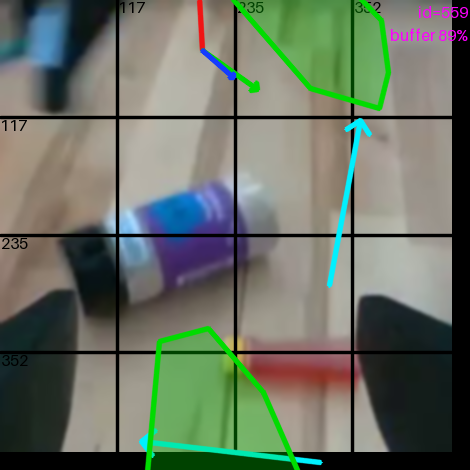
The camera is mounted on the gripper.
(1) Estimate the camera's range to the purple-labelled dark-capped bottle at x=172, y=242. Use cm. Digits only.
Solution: 31.3
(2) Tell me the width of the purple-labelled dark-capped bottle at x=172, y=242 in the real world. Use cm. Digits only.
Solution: 4.7
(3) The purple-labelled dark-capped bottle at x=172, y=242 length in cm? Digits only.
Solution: 10.6
